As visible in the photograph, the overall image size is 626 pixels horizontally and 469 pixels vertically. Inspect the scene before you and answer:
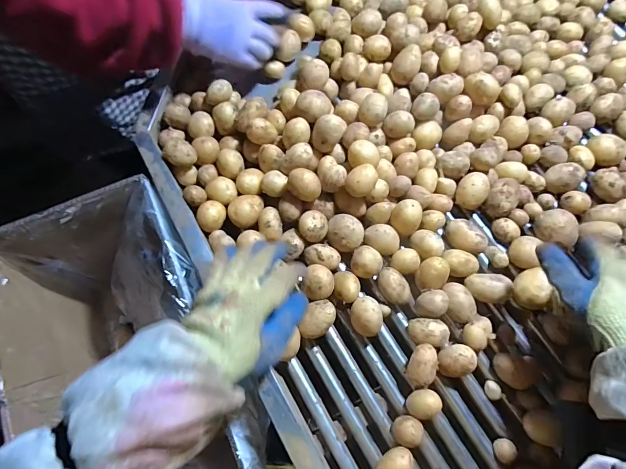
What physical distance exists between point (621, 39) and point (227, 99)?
0.74 meters

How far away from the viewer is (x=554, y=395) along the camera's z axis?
1.465 feet

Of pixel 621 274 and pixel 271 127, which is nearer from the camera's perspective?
pixel 621 274

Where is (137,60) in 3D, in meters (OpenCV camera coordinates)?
(-0.243, -0.240, 0.488)

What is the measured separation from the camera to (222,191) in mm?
511

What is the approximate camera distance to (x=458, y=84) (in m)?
0.55

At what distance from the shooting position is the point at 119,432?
0.861ft

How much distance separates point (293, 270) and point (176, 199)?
0.699 ft

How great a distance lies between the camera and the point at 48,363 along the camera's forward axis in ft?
1.61

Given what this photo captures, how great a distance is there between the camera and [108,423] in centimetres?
26.5

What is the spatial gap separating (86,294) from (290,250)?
1.322 ft

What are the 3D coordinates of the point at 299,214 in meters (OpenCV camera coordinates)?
(-0.019, -0.028, 0.493)

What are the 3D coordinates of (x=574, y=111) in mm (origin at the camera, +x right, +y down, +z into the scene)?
(431, -203, 582)

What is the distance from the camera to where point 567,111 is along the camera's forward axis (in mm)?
569

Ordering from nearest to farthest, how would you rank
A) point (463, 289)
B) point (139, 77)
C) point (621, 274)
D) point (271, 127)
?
point (621, 274) → point (463, 289) → point (271, 127) → point (139, 77)

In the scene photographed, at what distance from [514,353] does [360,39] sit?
55.4cm

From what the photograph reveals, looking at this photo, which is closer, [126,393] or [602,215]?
[126,393]

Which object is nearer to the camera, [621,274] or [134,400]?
[134,400]

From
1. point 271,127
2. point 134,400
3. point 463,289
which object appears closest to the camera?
point 134,400

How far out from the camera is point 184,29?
19.59 inches

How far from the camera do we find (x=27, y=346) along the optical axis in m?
0.47

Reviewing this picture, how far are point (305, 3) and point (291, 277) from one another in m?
0.57

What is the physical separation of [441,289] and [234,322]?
27.8cm
